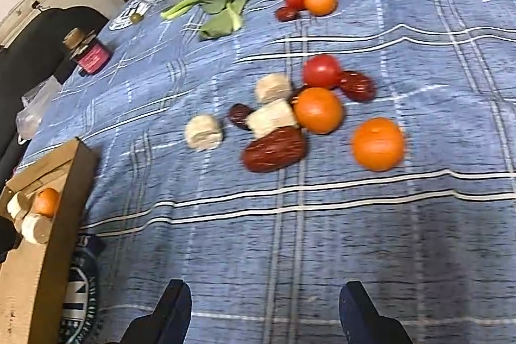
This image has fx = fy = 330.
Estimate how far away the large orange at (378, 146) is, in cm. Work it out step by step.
Actual size ≈ 3.3 cm
Opposite edges: (378, 117), (378, 172)
Size in pixels = 172 − 117 = 55 px
Distance = focal length × actual size / size in pixels = 330 × 3.3 / 55 = 19.8 cm
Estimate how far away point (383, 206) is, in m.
0.191
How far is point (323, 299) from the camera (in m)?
0.181
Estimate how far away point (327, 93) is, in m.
0.220
